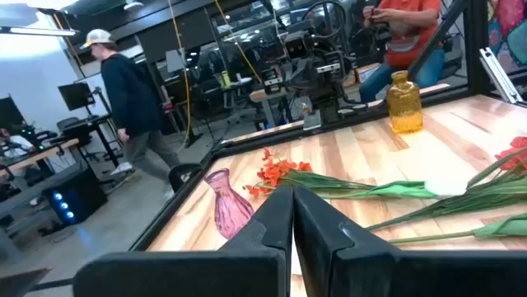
Input: If sunlight bounced off a mirror at the pink vase at pixel <233, 213> and landed on the yellow vase at pixel <405, 110>, which way in the frame would the reflected light travel, right or left?
Output: Right.
Input: From the camera's spot, on which side of the pink vase at pixel <233, 213> should I tell someone to look for the yellow vase at pixel <405, 110>, left or right?
Output: Right.
